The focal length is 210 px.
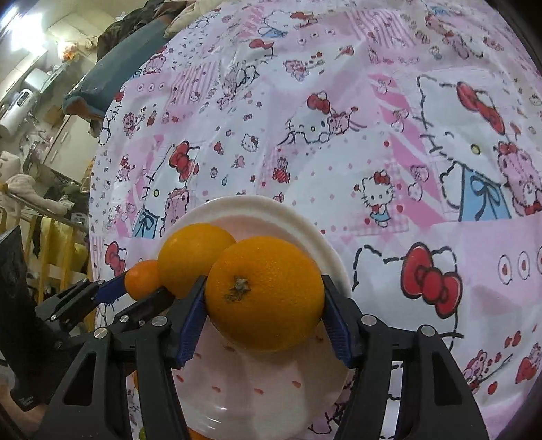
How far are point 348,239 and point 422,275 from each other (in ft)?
0.179

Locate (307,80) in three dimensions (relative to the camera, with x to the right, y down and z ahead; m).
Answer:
(0.041, -0.154, 0.197)

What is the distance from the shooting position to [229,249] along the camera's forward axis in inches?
4.09

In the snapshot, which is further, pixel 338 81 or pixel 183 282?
pixel 338 81

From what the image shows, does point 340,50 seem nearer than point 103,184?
Yes

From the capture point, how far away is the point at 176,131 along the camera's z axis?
0.273 meters

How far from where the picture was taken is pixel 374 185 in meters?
0.134

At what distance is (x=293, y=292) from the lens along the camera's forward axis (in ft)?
0.285

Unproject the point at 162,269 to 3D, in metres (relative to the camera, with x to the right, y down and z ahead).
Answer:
(-0.078, 0.036, 0.138)

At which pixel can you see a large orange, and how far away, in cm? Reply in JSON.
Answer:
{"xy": [264, 294], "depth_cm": 8.5}

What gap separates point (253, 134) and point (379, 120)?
0.383 feet

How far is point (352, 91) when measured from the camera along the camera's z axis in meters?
0.165

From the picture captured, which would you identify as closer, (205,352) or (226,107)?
(205,352)

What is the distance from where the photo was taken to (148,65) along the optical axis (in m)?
0.299

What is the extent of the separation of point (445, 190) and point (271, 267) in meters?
0.122

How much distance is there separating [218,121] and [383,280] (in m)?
0.230

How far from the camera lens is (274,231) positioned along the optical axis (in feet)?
0.493

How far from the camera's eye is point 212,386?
135mm
